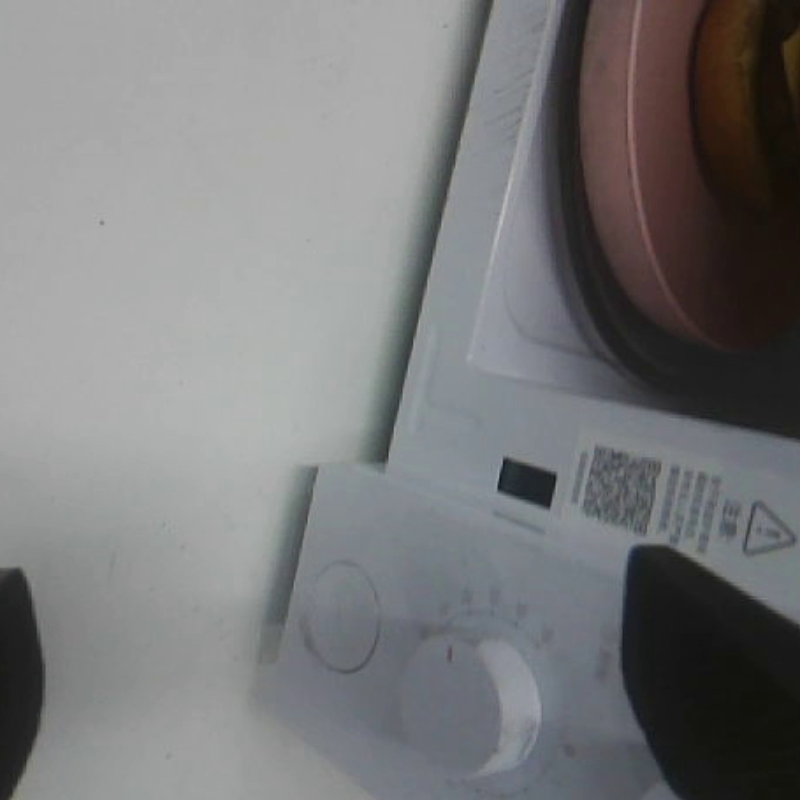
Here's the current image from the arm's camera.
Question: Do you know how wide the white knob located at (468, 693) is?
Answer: A gripper closing on the white knob located at (468, 693) needs an opening of about 1.5 in.

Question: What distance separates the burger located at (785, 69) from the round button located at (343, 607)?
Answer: The estimated distance from the round button located at (343, 607) to the burger located at (785, 69) is 9.7 in.

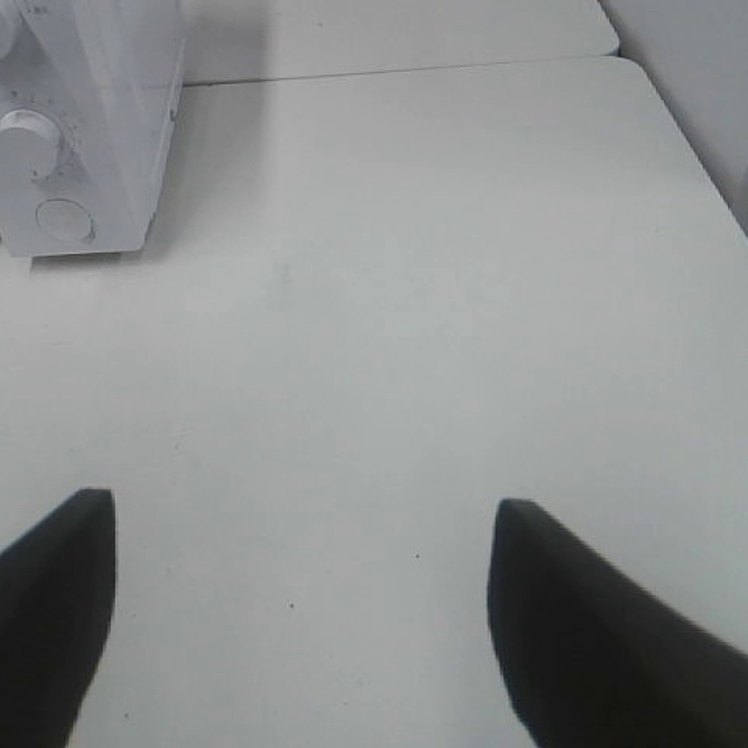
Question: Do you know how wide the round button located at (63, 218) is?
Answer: A gripper closing on the round button located at (63, 218) needs an opening of about 1.4 in.

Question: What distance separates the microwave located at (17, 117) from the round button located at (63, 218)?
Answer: The estimated distance from the round button located at (63, 218) to the microwave located at (17, 117) is 3.1 in.

